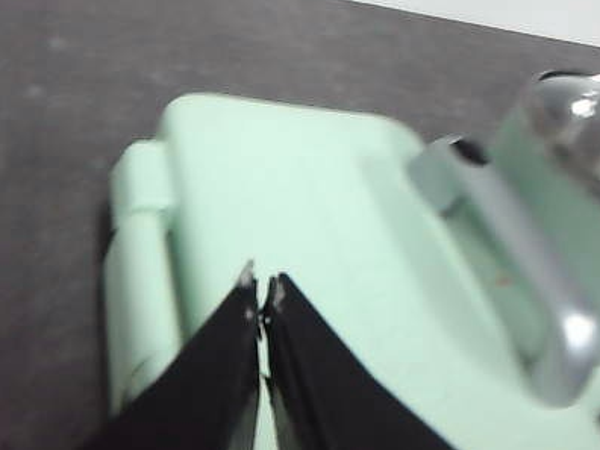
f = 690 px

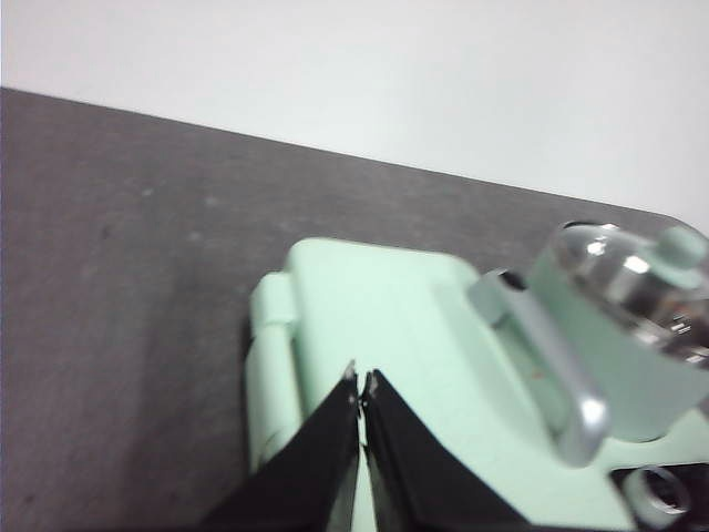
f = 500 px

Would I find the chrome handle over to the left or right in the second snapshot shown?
Right
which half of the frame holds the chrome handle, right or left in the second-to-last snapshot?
Right
